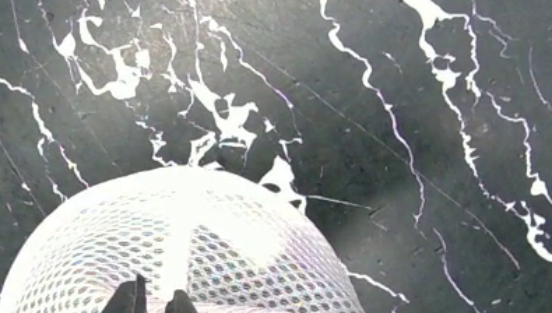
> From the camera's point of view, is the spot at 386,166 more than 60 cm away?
no
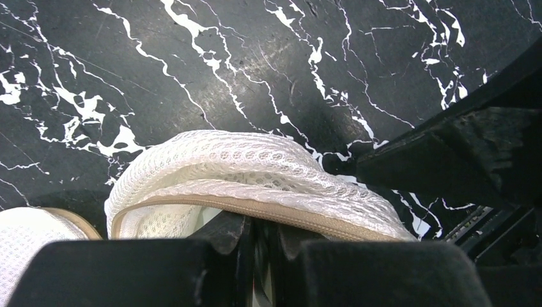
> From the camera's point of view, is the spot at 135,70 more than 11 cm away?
yes
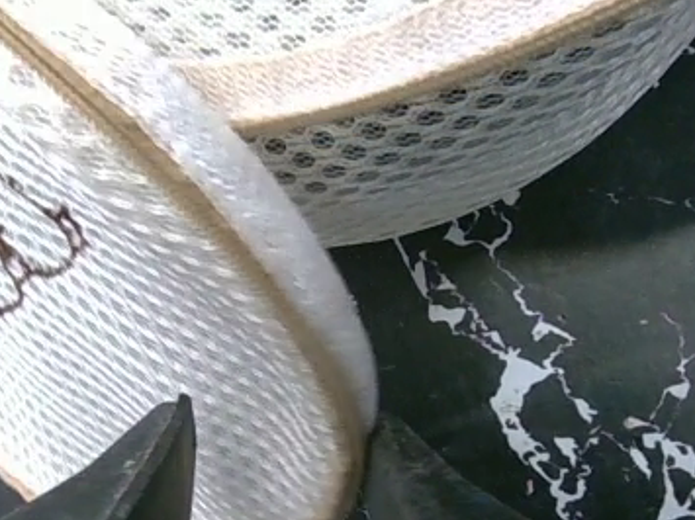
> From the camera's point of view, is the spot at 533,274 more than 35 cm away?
no
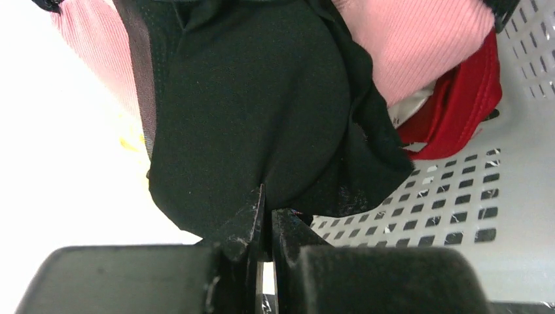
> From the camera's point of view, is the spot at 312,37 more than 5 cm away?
yes
